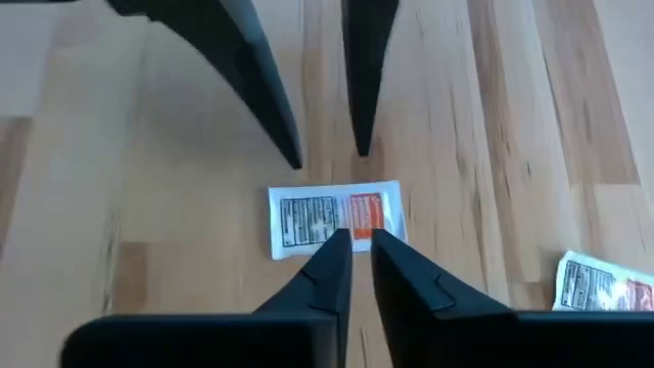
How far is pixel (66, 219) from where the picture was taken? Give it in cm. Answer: The depth is 14.5 cm.
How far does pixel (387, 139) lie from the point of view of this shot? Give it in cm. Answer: The depth is 17.1 cm.
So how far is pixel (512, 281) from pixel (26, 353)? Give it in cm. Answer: I get 21.6 cm.
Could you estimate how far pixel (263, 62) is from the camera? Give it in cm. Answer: I'd estimate 11.7 cm.
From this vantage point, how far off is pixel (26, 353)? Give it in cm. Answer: 13.3 cm from the camera.
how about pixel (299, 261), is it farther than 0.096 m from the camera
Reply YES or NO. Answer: YES
